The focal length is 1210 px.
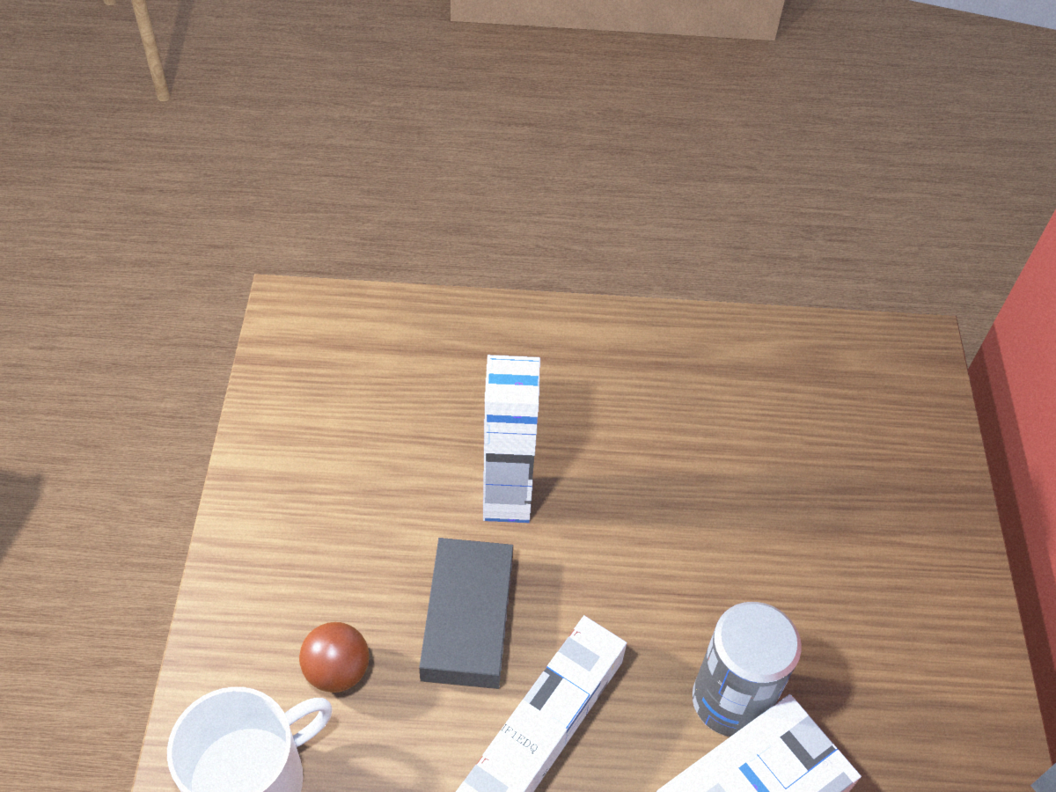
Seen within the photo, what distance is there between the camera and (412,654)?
1.03 meters

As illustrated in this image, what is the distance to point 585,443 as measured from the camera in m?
1.16

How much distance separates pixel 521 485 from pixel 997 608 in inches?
17.25

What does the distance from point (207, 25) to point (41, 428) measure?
1.15 m

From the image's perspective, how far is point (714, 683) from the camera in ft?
3.08

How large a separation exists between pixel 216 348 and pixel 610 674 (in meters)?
1.44

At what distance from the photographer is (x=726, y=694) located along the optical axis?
3.065 ft

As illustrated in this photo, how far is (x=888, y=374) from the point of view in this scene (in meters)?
1.23

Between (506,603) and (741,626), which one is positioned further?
(506,603)

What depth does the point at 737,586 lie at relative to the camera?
1.08 meters

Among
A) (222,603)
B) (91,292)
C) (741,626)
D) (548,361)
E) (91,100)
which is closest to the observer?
(741,626)

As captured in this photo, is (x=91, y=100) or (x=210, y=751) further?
(x=91, y=100)

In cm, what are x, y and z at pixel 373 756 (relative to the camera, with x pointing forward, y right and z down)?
(97.4, -12.5, 29.1)

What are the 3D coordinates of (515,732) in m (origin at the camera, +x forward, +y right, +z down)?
(0.946, -0.010, 0.264)

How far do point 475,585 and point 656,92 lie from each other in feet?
6.31

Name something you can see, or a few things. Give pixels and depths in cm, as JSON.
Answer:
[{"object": "mug", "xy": [241, 743], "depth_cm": 97.2}, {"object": "ball", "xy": [333, 656], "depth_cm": 96.5}]

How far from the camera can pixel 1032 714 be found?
3.335 ft

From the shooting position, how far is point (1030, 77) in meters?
2.81
